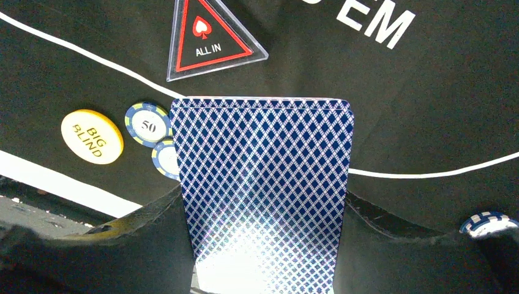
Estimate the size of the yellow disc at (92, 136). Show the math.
True size ≈ 5.0 cm
Opposite edges: (70, 114), (115, 159)
Size in pixels = √((115 − 70)² + (159 − 114)²) = 64 px
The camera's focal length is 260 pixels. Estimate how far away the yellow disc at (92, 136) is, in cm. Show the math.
Depth = focal length × true size ÷ size in pixels = 260 × 5.0 ÷ 64 = 20.3 cm
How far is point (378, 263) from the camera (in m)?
0.068
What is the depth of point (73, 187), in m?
0.260
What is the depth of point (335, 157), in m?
0.092
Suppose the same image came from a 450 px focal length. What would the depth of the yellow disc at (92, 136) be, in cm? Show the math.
Depth = focal length × true size ÷ size in pixels = 450 × 5.0 ÷ 64 = 35.2 cm
